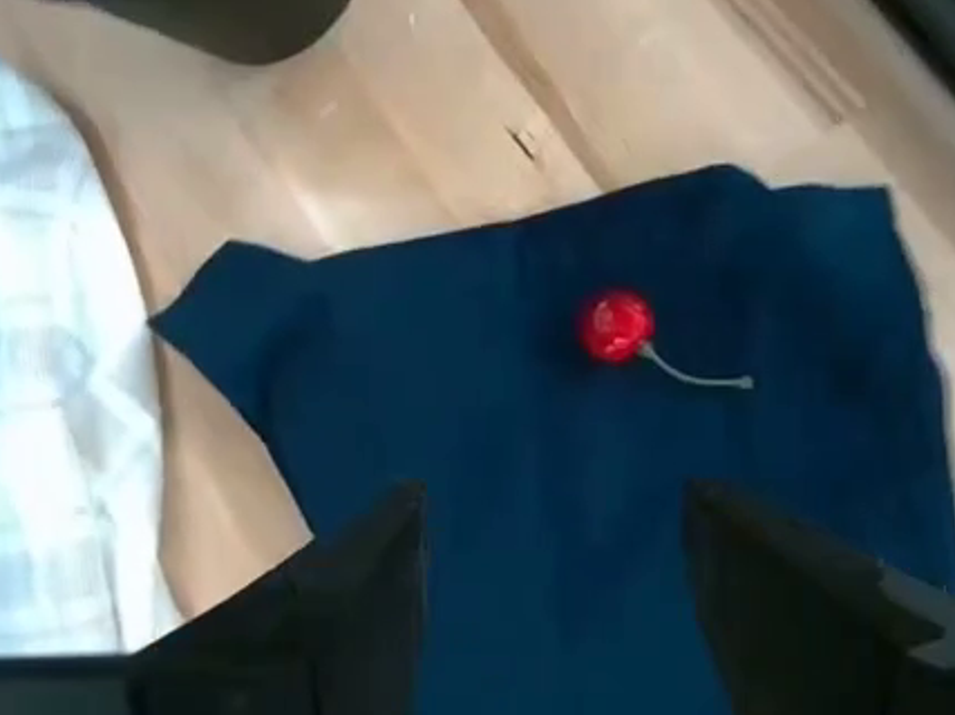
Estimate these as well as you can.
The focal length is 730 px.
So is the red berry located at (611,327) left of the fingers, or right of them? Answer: Right
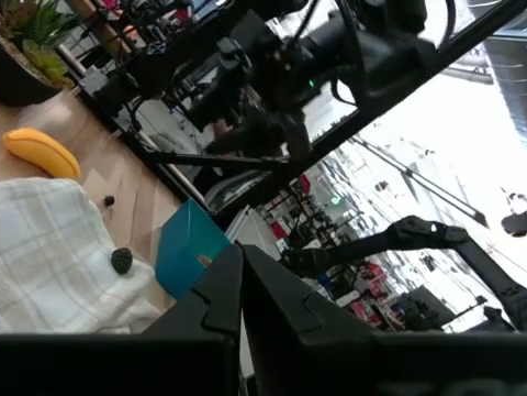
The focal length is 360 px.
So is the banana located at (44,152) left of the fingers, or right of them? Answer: Left
